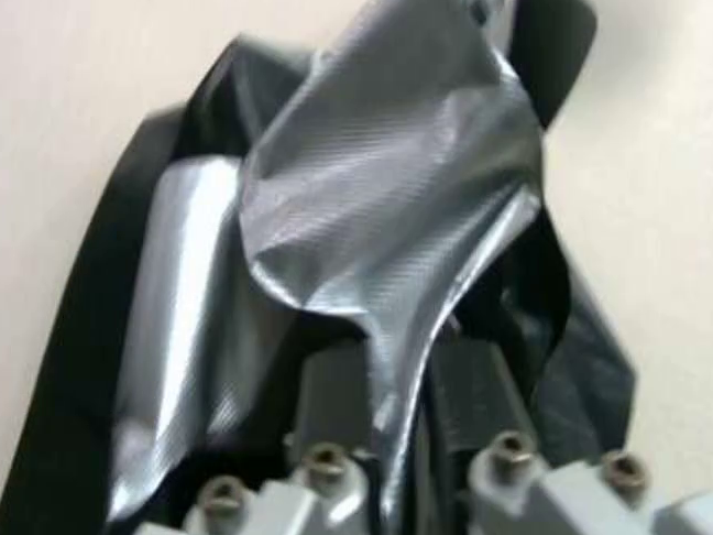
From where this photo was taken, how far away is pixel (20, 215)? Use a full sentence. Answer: The camera sees pixel (20, 215) at a depth of 337 mm.
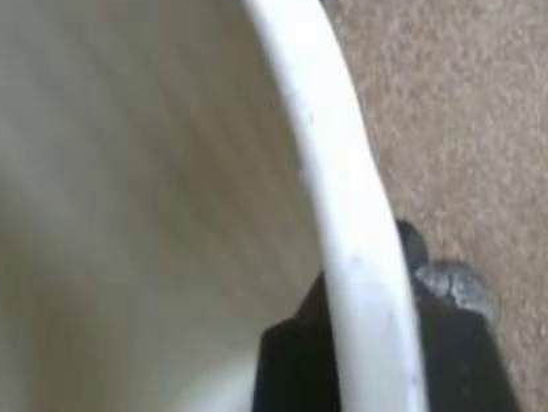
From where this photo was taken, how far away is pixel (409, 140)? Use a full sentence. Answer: The camera sees pixel (409, 140) at a depth of 406 mm.
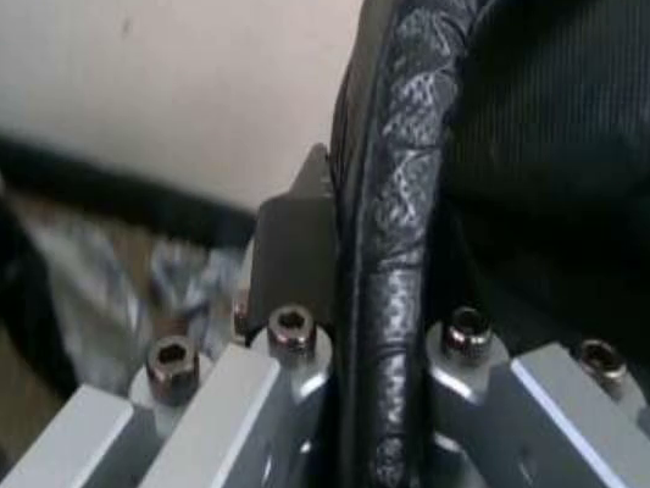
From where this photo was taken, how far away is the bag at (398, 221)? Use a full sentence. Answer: The camera sees the bag at (398, 221) at a depth of 100 mm.
